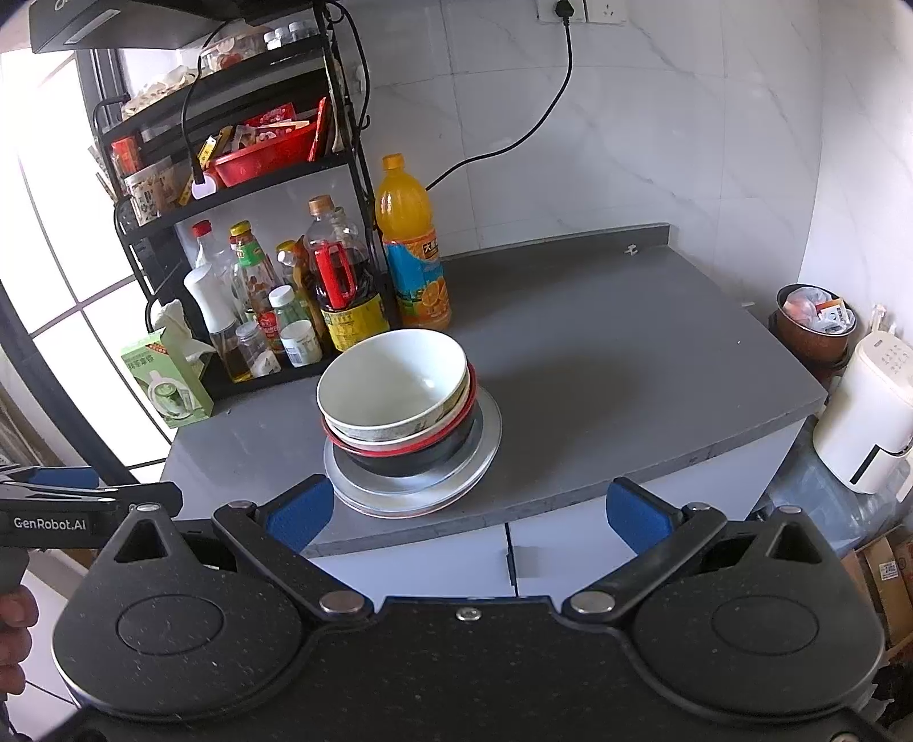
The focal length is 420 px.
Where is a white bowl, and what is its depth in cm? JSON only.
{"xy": [394, 382], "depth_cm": 48.0}
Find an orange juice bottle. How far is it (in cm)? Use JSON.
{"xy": [404, 204], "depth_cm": 53.5}
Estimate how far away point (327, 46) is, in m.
0.40
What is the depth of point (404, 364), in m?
0.47
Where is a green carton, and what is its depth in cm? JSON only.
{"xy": [166, 379], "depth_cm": 54.5}
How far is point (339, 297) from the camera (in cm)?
56.9
